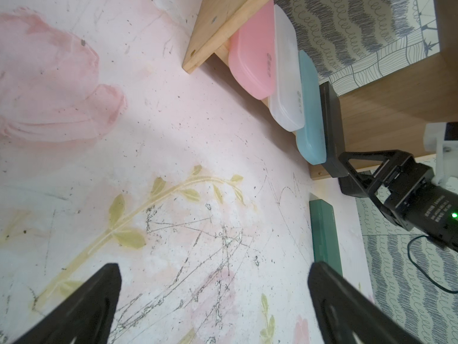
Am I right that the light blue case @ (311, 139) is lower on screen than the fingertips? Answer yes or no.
no
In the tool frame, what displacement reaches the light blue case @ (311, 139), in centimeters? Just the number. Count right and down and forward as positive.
(15.1, 2.7, 23.2)
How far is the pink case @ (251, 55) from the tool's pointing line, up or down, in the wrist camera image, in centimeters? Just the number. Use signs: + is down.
-8.3
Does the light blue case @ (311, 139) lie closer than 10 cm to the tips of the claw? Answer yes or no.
no
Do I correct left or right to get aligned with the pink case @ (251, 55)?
right
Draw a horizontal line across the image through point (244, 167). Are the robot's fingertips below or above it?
below
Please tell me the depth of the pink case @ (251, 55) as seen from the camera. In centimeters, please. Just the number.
24.0
